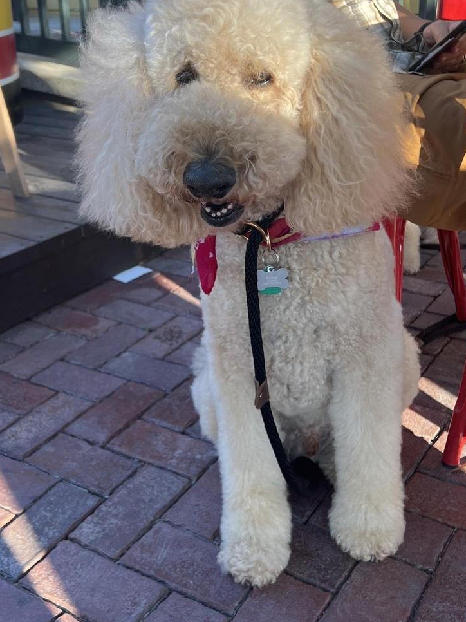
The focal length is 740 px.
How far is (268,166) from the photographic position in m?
1.35

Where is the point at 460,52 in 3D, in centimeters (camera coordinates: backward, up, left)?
(-210, 75, -66)

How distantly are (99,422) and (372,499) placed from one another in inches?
36.7

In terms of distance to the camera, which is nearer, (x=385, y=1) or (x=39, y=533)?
(x=39, y=533)

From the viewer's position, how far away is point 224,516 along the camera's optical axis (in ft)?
5.94

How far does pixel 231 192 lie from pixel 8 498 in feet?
3.80

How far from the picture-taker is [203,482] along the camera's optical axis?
2.05m

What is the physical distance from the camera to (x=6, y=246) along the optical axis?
2815 millimetres

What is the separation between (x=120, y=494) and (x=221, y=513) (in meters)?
0.29

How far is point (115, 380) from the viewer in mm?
2530

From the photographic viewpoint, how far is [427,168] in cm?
190

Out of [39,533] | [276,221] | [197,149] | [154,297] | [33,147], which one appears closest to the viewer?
[197,149]

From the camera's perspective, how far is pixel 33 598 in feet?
5.64

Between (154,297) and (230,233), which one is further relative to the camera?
(154,297)

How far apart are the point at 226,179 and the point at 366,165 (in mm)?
321

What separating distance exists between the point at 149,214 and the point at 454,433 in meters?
1.07

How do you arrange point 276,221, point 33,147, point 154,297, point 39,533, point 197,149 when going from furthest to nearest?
1. point 33,147
2. point 154,297
3. point 39,533
4. point 276,221
5. point 197,149

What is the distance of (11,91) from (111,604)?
3362mm

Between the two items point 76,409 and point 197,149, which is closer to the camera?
point 197,149

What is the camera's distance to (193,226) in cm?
151

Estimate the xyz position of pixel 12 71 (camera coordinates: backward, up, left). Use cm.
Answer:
(-418, 137, 127)

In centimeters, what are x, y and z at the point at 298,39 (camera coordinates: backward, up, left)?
(-141, 53, -13)

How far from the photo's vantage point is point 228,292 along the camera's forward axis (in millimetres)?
1653
